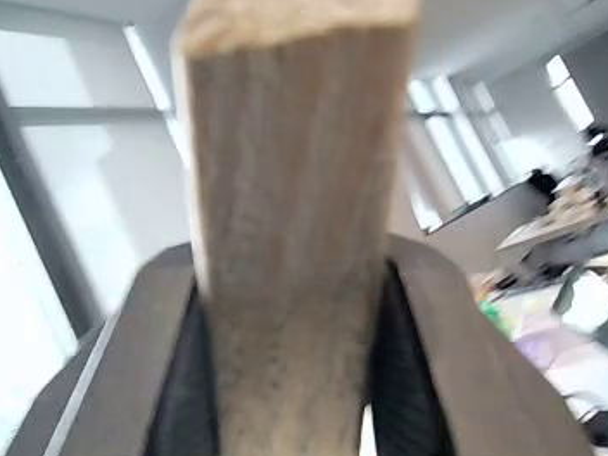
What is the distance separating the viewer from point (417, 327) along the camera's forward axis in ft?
0.215

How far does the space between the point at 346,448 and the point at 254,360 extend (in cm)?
2.4

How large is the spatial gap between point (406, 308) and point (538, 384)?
0.017 m

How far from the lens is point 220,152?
0.060 meters

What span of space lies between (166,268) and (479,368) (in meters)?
0.043

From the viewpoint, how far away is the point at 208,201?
6.2 cm

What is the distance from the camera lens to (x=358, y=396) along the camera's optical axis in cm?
7.9

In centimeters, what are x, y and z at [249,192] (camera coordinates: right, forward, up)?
(-0.6, 6.2, 0.4)

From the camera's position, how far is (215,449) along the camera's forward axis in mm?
82

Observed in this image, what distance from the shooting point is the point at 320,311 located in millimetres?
70

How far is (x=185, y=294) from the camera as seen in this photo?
0.230 feet

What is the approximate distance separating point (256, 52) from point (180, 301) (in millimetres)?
34

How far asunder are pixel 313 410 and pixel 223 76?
5.0 centimetres

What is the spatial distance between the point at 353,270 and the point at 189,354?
0.023m

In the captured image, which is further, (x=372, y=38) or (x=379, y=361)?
(x=379, y=361)

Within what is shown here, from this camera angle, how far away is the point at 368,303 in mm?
70

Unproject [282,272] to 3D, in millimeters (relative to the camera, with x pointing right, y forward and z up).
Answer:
(-3, 67, -6)

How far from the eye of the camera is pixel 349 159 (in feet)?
0.200

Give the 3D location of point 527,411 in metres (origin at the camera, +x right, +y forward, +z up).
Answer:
(0.024, 0.058, -0.020)

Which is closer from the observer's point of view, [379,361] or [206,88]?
[206,88]
